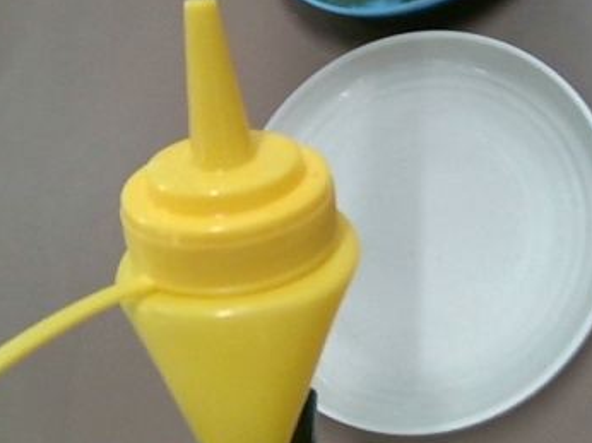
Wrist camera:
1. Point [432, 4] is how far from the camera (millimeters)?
339 mm
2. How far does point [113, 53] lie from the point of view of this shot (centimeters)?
48.7 cm
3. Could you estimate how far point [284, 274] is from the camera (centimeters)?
10.6 cm
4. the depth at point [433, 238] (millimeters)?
333 mm
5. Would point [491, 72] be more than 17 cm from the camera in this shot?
Yes
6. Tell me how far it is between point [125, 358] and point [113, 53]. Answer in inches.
8.7 in
